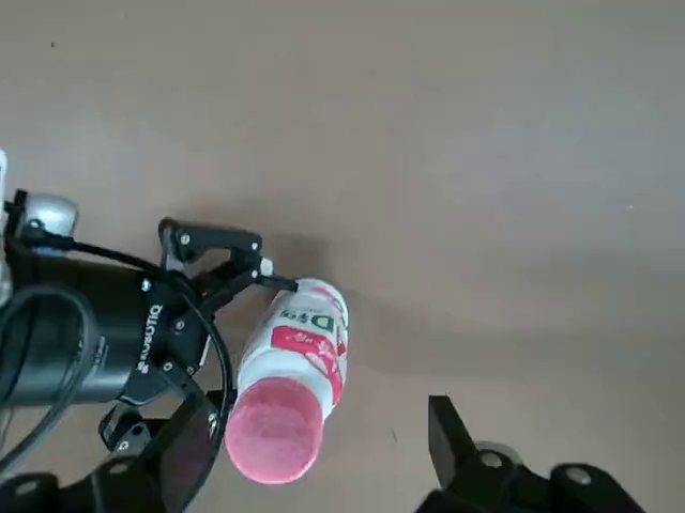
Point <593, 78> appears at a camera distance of 342 mm.
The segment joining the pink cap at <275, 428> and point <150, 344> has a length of 97 mm.
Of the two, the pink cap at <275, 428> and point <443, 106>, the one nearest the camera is the pink cap at <275, 428>.
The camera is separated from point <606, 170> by 350 mm.
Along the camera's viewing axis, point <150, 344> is 226 mm out.
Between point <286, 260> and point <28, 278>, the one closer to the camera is point <28, 278>.
